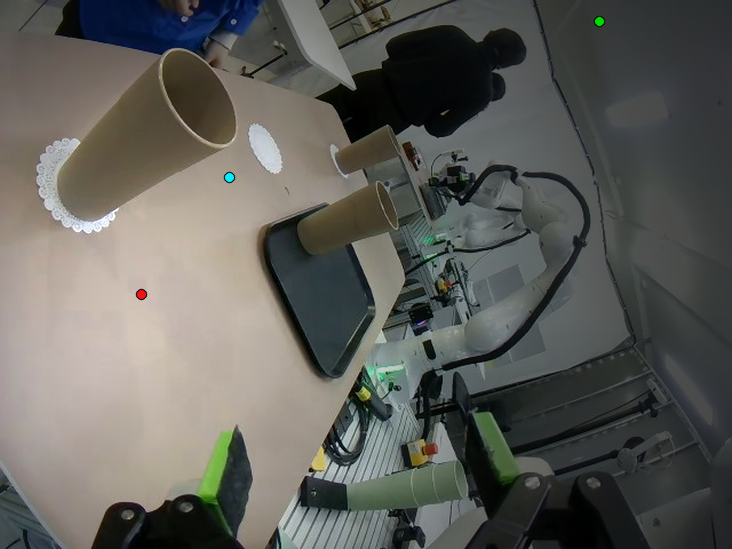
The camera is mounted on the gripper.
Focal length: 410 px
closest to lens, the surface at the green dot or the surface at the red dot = the surface at the red dot
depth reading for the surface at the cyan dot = 55.6 cm
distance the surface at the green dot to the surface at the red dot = 355.0 cm
